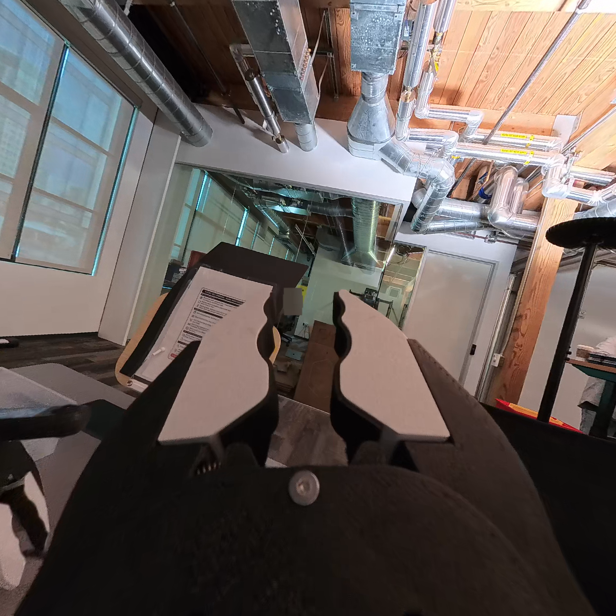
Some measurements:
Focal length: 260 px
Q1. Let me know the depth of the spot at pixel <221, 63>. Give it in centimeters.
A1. 293.6

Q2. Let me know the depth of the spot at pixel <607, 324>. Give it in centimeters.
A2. 377.8

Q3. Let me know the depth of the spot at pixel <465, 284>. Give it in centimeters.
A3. 376.9

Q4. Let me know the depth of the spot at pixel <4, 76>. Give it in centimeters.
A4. 205.4

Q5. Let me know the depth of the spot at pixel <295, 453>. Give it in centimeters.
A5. 196.4

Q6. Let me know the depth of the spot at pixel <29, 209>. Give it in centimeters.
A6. 240.1

